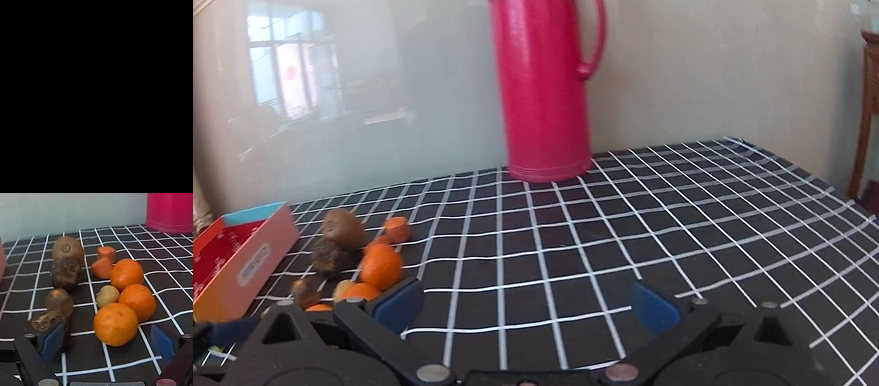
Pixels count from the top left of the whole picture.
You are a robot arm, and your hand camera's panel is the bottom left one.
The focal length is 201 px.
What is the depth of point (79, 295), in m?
0.265
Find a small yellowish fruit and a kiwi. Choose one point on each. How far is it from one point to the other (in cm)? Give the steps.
Small yellowish fruit: pixel (108, 296), depth ≈ 22.3 cm
Kiwi: pixel (68, 249), depth ≈ 27.8 cm
Difference in the image plane ≈ 8.3 cm
Depth difference = 27.8 - 22.3 = 5.5 cm
Distance = √(difference in the image plane² + depth difference²) = √(8.3² + 5.5²) = 10.0 cm
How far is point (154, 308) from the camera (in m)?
0.209
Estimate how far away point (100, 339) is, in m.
0.179
